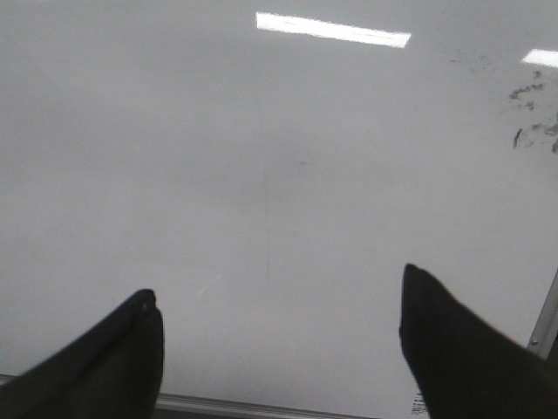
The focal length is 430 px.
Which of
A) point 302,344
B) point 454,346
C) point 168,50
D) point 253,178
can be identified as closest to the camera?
point 454,346

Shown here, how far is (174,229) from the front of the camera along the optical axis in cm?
36.3

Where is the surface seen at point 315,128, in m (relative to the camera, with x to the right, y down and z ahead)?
(0.030, -0.054, 0.329)

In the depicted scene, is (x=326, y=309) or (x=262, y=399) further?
(x=262, y=399)

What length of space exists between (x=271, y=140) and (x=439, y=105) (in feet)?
0.418

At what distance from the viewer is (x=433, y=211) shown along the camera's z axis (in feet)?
1.144

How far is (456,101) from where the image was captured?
1.042 feet

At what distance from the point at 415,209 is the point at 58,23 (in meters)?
0.301

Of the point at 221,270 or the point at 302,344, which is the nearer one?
the point at 221,270

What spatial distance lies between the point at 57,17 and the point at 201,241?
19.8 cm

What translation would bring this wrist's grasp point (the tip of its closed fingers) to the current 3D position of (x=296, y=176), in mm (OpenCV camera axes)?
(13, -50, 227)

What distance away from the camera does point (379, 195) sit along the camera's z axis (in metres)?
0.346

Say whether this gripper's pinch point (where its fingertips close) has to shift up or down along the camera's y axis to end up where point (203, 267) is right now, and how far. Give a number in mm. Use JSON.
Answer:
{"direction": "down", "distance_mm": 27}

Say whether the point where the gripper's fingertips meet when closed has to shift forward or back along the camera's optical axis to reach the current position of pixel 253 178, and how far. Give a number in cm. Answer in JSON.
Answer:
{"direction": "forward", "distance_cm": 22.8}

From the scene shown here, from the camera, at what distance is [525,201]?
34.2 centimetres

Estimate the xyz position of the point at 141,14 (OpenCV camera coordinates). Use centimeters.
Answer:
(-9.5, -13.0, 30.4)

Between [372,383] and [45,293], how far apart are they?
314mm

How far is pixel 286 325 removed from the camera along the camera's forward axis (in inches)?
15.46

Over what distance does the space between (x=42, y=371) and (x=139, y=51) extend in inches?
11.04

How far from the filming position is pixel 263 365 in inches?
16.15

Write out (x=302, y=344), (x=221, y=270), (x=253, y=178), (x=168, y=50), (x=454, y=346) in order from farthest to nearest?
1. (x=302, y=344)
2. (x=221, y=270)
3. (x=253, y=178)
4. (x=168, y=50)
5. (x=454, y=346)

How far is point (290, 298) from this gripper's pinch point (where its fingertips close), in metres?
0.273

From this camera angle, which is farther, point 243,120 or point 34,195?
point 34,195

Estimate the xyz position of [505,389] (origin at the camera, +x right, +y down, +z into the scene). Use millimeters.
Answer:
(36, 30, 68)

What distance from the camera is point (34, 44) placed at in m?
0.315

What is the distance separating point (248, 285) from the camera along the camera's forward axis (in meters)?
0.380

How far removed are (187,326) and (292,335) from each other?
0.098m
